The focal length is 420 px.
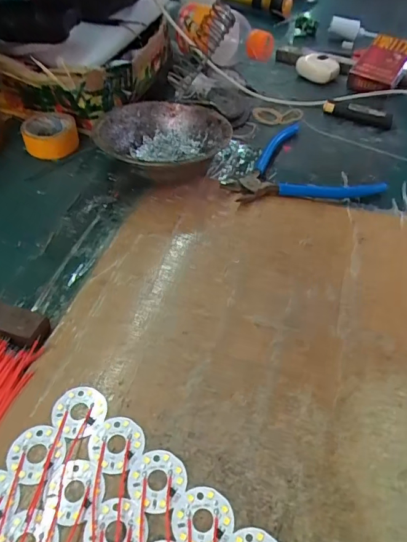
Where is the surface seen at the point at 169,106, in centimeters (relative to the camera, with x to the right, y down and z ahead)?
(-3.5, -17.1, 44.0)

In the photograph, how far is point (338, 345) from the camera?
0.948 feet

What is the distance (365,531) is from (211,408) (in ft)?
0.328

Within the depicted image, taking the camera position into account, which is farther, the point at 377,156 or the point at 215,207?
the point at 377,156

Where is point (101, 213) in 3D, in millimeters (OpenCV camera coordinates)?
(-91, -51, 379)

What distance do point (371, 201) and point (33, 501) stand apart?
14.15 inches

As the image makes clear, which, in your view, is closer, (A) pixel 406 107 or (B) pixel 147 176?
(B) pixel 147 176

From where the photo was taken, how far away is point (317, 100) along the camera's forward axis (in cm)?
52.0

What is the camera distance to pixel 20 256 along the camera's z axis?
342mm

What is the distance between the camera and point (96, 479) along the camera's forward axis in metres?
0.226

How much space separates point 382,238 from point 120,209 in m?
0.228

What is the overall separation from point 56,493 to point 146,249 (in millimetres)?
184

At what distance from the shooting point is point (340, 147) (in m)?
0.455

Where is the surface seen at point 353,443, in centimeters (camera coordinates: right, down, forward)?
(8.6, 10.0, 24.5)

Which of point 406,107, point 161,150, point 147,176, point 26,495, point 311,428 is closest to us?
point 26,495

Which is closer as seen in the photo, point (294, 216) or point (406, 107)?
point (294, 216)

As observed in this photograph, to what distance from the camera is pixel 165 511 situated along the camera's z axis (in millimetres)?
217

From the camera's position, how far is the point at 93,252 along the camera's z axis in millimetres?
343

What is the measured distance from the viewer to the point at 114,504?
21.8 centimetres

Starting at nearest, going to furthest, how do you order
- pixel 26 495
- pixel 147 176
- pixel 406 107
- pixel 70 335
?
1. pixel 26 495
2. pixel 70 335
3. pixel 147 176
4. pixel 406 107

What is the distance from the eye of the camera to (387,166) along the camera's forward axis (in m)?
0.439

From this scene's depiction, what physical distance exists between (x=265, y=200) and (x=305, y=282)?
0.099 metres

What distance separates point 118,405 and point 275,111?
393 mm
